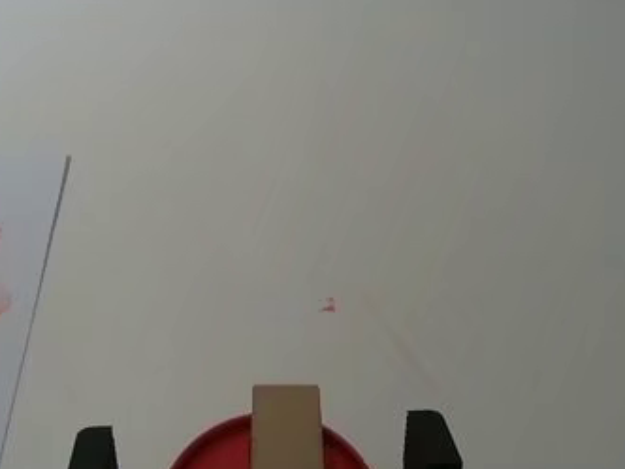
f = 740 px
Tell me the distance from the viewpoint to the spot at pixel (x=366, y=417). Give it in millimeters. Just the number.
238
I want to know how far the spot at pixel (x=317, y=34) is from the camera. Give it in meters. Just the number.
0.36
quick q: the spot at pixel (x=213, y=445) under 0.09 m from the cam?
nope
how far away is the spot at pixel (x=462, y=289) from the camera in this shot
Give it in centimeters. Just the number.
27
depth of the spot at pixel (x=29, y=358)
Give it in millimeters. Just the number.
247
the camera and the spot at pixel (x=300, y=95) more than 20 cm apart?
yep
